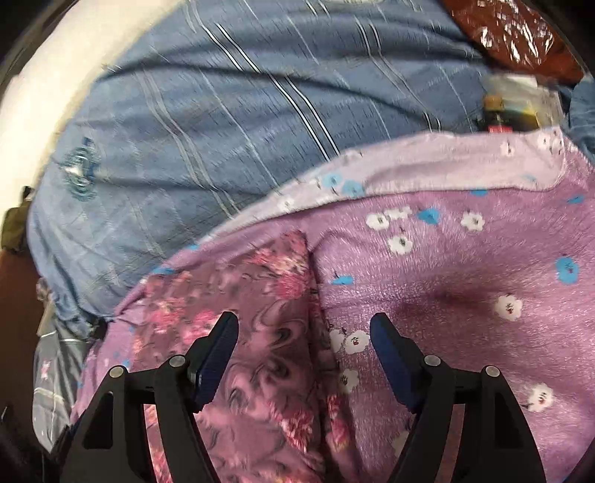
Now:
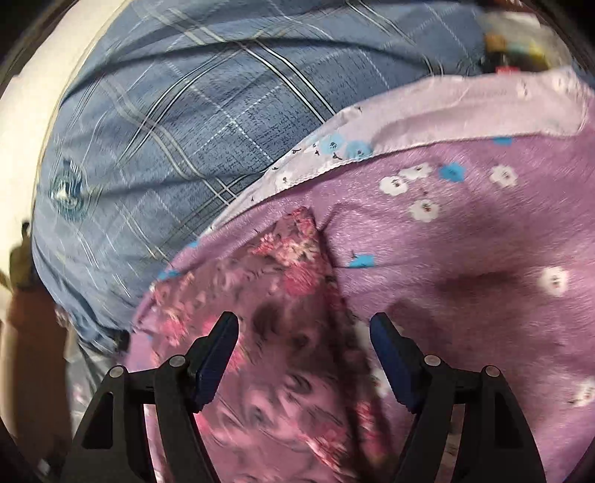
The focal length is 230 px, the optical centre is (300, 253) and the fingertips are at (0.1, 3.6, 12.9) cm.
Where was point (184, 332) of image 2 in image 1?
[174, 322]
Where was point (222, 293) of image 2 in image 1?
[218, 291]
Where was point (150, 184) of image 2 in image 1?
[164, 183]
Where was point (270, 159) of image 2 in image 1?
[277, 184]
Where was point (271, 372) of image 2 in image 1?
[255, 356]
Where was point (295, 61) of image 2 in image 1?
[314, 102]
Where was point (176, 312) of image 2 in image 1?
[168, 304]
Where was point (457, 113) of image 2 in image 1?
[443, 166]
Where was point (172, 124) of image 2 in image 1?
[195, 134]
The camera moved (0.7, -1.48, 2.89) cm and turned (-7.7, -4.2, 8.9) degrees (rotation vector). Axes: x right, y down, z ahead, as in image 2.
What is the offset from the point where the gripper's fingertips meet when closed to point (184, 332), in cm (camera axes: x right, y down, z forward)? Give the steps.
Same point in image 1: (174, 322)
Lens distortion: too large to triangulate
Depth by eye ≈ 19.2 cm
Right of the camera ≈ -11.3 cm
Down from the camera ≈ 7.6 cm
Offset = (right, down, depth) - fingertips = (-11.3, 7.6, 19.2) - (0.1, 3.6, 12.9) = (-11.4, 4.0, 6.3) cm
Between the fingers? no
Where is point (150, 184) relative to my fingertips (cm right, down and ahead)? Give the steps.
Same point in image 1: (164, 183)
Lens distortion: too large to triangulate
Depth by eye ≈ 23.7 cm
Right of the camera ≈ -19.3 cm
Down from the camera ≈ -8.9 cm
Offset = (right, down, depth) - fingertips = (-19.3, -8.9, 23.7) - (0.1, 3.6, 12.9) = (-19.4, -12.5, 10.8) cm
Between the fingers? no
